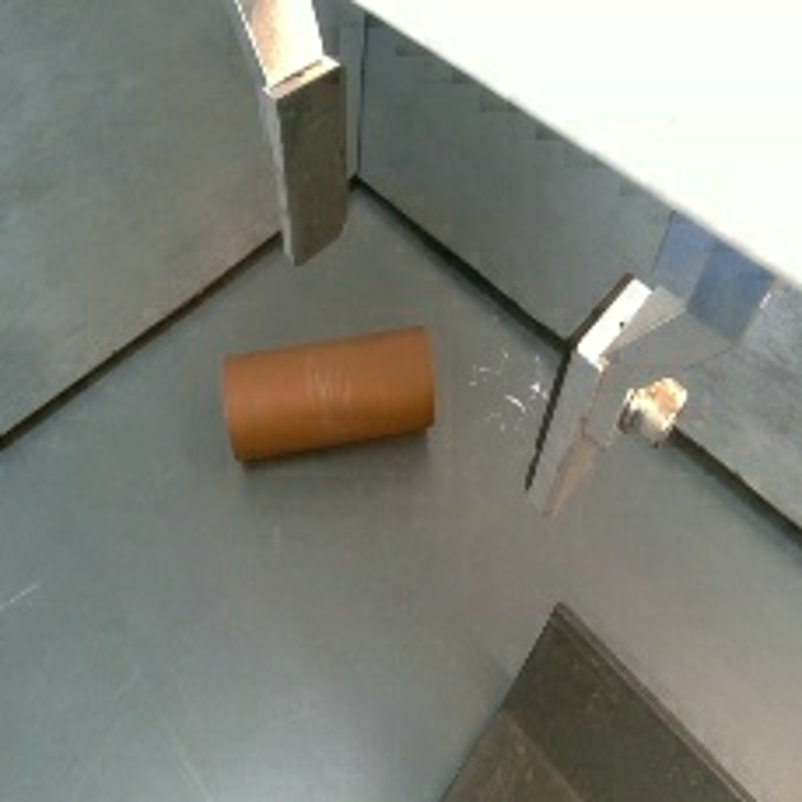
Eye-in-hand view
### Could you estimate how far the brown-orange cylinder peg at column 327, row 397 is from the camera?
The distance from the camera to the brown-orange cylinder peg at column 327, row 397 is 26.1 cm.

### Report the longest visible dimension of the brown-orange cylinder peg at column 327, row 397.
The overall length of the brown-orange cylinder peg at column 327, row 397 works out to 9.7 cm.

